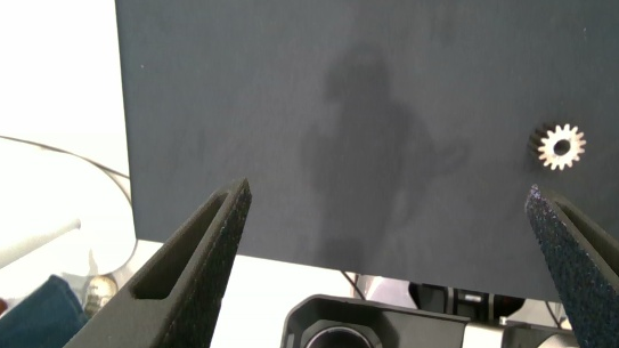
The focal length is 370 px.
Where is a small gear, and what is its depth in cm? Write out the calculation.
Location: (556, 142)
Endpoints: (550, 125), (570, 167)
Apparent span = sqrt((570 - 550)^2 + (167 - 125)^2) = 47 px
Physical span: about 4.4 cm
Depth = focal length * physical span / apparent span = 370 * 4.4 / 47 = 34.6 cm
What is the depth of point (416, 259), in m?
0.41
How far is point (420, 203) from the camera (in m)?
0.38
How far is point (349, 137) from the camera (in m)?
0.36
